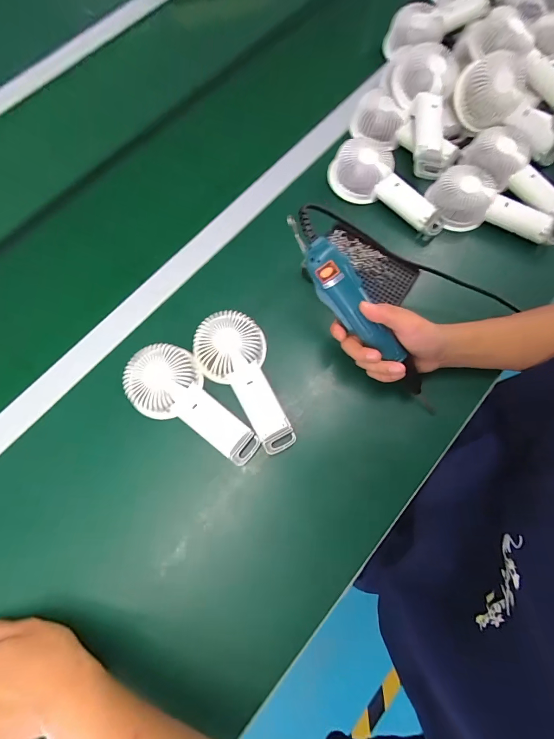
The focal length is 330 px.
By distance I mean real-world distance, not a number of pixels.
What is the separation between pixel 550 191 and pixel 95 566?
0.770 m

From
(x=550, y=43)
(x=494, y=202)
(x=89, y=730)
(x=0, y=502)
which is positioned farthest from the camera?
(x=550, y=43)

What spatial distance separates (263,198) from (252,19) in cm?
52.9

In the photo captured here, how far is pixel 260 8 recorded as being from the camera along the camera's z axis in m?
0.682

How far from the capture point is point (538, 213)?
1.486 ft

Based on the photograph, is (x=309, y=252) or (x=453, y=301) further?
(x=453, y=301)

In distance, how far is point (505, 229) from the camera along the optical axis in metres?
0.474

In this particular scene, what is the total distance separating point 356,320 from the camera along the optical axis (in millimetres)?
356

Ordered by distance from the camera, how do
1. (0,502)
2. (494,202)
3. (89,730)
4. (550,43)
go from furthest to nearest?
(550,43), (494,202), (0,502), (89,730)

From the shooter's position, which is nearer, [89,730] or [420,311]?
[89,730]

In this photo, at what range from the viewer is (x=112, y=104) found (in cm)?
61.2

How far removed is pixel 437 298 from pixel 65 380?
19.54 inches

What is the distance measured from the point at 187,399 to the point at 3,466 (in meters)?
0.227

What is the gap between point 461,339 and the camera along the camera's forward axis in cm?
37.0

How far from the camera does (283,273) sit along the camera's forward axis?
1.570 ft

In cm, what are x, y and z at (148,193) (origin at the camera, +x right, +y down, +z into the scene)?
(-32.8, -44.8, 84.1)

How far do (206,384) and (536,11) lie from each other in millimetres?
748

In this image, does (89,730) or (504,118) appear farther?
(504,118)

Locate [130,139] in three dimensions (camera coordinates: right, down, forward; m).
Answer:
(-0.300, -0.471, 0.675)

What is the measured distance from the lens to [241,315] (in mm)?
405

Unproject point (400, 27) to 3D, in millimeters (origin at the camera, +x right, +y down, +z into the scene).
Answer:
(194, -538, 520)

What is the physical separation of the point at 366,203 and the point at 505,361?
292 millimetres

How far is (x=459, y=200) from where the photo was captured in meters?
0.460
